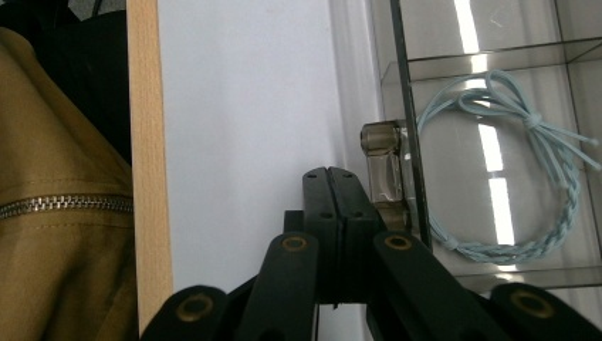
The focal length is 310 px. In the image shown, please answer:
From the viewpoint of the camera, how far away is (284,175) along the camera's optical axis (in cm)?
11.5

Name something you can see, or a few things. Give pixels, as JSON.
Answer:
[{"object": "clear latch", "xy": [384, 166]}, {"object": "coiled pale blue cord", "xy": [499, 176]}]

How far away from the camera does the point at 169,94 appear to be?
119mm

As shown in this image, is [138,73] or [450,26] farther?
[138,73]

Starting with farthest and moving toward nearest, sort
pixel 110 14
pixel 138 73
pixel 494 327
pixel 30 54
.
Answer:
pixel 110 14, pixel 30 54, pixel 138 73, pixel 494 327

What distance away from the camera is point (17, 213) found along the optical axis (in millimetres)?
141

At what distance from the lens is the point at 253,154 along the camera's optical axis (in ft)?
0.381

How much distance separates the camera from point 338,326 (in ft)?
0.352

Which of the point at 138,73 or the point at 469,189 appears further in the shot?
the point at 138,73

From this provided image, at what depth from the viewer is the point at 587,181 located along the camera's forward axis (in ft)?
0.361

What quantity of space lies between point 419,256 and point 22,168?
0.180 metres

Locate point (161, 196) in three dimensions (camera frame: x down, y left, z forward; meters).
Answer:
(0.011, 0.060, 0.133)

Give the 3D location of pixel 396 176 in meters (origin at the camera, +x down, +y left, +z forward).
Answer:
(0.002, -0.030, 0.096)

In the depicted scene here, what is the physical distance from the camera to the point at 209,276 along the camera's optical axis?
0.370ft

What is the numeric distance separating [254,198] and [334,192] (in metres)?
0.040

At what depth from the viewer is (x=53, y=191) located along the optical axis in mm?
149

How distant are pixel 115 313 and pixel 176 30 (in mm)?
151

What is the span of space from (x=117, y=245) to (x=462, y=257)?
0.165m
